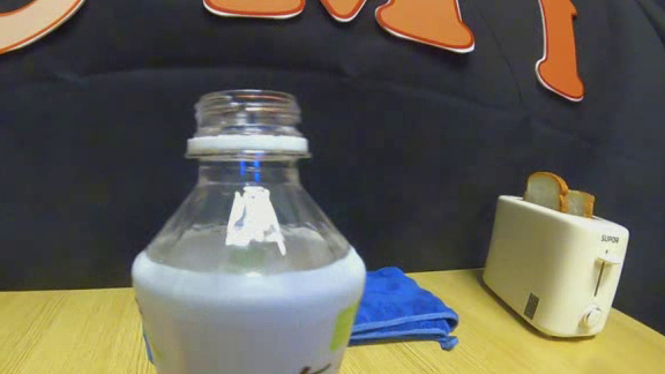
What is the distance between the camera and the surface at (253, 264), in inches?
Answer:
2.8 inches
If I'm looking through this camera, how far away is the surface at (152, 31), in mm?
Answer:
386 millimeters
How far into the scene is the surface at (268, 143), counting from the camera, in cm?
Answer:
8.3 centimeters
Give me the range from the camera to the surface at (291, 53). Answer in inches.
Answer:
17.7 inches
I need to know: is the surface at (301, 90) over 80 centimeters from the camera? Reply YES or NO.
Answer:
NO
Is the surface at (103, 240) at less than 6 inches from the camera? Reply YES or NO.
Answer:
NO
